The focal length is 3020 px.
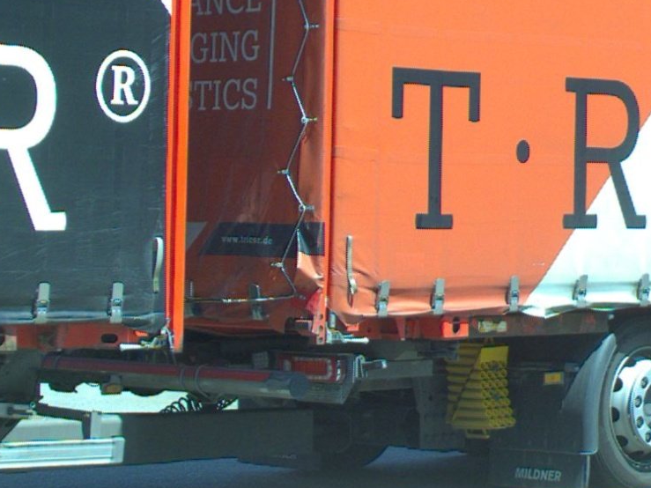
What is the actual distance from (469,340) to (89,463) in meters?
1.84

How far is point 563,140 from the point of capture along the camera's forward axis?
47.0 ft

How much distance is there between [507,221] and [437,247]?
49 cm

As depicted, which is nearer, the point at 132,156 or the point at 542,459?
the point at 132,156

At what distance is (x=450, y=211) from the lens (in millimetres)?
13729

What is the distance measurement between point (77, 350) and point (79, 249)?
1.38 ft

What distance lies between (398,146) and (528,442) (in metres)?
1.92

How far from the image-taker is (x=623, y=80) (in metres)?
14.6

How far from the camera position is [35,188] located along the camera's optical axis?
477 inches

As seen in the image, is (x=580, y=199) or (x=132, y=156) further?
(x=580, y=199)

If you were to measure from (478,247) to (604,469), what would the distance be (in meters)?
1.51

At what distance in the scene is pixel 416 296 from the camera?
1358 centimetres

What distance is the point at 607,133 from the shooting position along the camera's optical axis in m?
14.5

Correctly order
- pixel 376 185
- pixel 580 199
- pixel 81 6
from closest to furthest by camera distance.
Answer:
1. pixel 81 6
2. pixel 376 185
3. pixel 580 199

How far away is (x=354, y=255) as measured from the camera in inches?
525

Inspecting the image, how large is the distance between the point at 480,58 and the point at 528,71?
32 centimetres

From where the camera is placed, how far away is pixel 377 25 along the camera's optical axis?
527 inches

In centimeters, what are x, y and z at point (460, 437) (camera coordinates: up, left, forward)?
(-93, -65, 1455)

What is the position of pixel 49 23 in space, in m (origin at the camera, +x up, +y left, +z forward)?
(0.88, 1.10, 12.12)

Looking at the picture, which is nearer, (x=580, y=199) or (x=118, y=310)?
(x=118, y=310)

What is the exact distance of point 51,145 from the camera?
12124 mm

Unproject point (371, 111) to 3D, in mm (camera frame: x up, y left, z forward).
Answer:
(584, -202, 13376)

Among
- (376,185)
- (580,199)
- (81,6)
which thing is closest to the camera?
(81,6)
